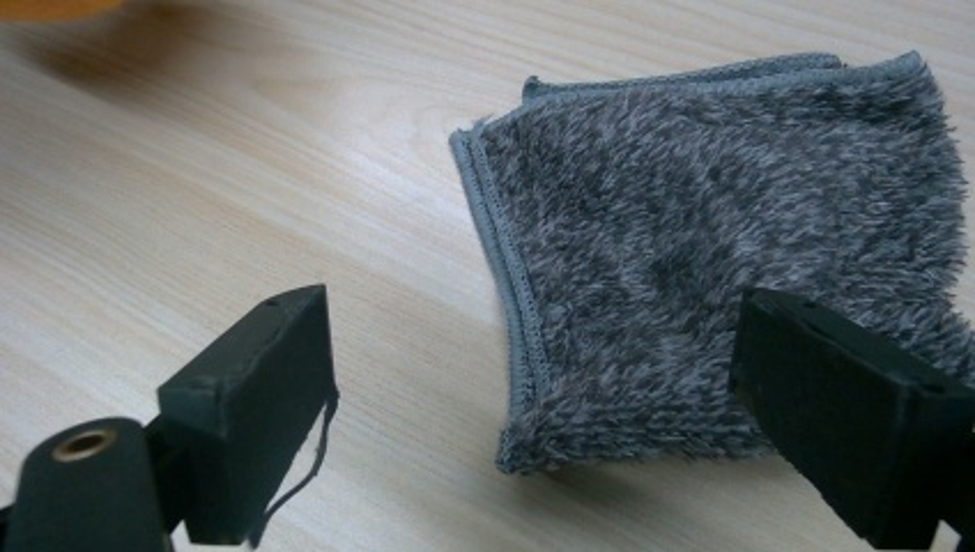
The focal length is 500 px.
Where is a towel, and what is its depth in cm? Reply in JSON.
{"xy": [736, 231], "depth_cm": 13.8}
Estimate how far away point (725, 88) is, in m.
0.174
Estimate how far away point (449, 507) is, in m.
0.147
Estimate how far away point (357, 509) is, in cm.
14.7
